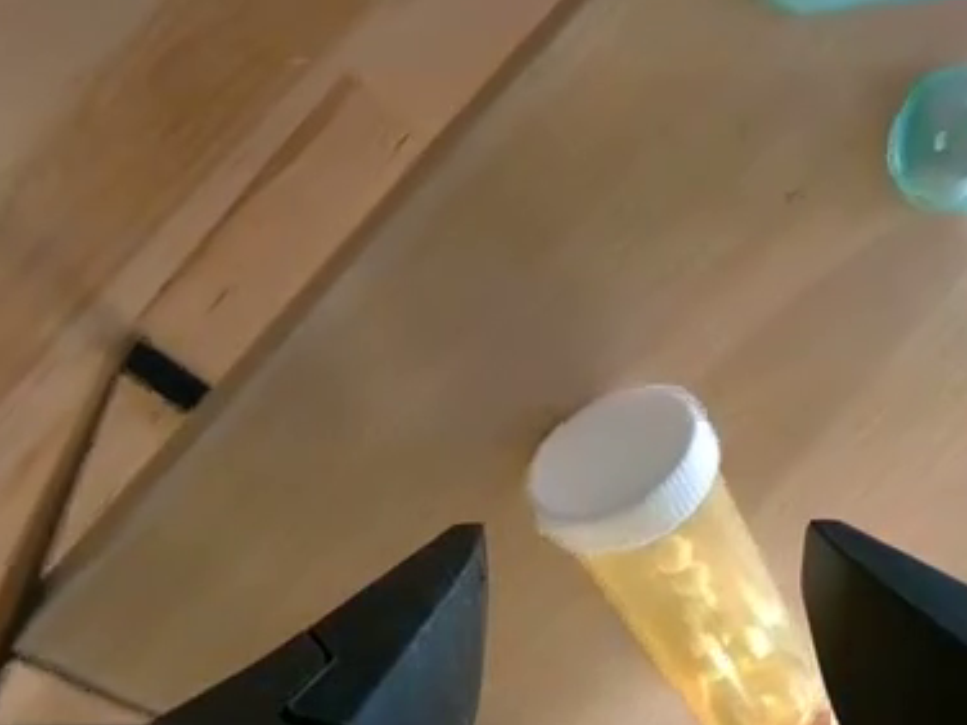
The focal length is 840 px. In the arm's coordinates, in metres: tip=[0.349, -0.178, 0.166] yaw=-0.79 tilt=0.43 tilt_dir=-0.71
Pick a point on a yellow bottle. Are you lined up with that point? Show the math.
Yellow bottle: pixel (690, 574)
Going straight down, the gripper lands at: (659, 554)
Error right in the picture ~ 0.004 m
Error up in the picture ~ -0.004 m
Picture right, in the arm's axes = (cos(yaw), sin(yaw)) = (cos(-0.79), sin(-0.79)) = (0.704, -0.710)
Picture up, in the arm's axes = (-sin(yaw), cos(yaw)) = (0.710, 0.704)
Move = error right * picture right + error up * picture up = 0.004 * (0.704, -0.710) + (-0.004) * (0.710, 0.704) = (0.000, -0.006) m
Goal = tip + move = (0.349, -0.178) + (0.000, -0.006) = (0.349, -0.184) m
Distance to move = sqrt(0.000**2 + (-0.006)**2) = 0.006 m
Lined up (within 0.02 m)? 0.006 < 0.02, so yes
